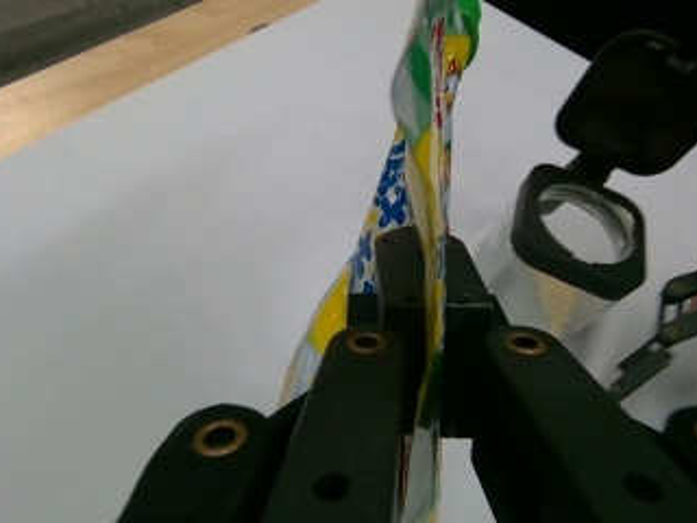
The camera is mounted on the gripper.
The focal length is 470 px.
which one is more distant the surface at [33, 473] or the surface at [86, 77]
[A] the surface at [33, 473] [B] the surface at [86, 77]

B

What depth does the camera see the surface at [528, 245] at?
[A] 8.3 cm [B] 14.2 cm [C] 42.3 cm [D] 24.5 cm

D

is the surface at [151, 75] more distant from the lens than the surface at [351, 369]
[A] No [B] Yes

B

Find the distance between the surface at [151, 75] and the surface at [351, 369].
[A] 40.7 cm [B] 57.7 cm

A

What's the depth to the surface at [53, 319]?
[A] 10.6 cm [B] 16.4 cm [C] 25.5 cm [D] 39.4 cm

C

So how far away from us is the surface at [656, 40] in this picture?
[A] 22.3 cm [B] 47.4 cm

A

